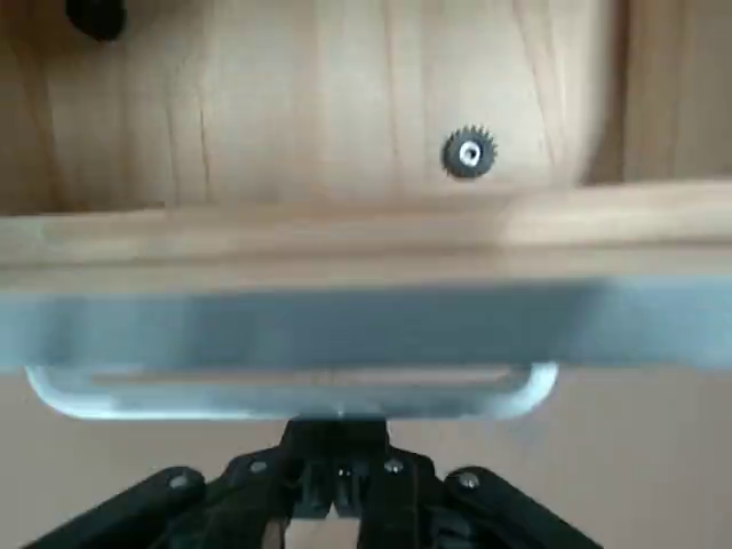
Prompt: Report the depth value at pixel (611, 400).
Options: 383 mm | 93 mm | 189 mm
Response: 383 mm

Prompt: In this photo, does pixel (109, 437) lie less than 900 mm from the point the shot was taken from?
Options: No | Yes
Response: Yes

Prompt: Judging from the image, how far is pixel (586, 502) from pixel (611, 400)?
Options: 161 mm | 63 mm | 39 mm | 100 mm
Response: 100 mm

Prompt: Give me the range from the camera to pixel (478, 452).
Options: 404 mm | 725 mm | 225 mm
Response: 404 mm

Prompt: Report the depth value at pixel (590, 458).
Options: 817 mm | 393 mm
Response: 393 mm

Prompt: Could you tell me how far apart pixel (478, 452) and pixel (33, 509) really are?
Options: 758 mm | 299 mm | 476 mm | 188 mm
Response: 476 mm

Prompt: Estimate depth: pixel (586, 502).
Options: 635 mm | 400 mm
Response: 400 mm

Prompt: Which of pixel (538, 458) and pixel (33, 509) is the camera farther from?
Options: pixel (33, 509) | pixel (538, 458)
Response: pixel (33, 509)

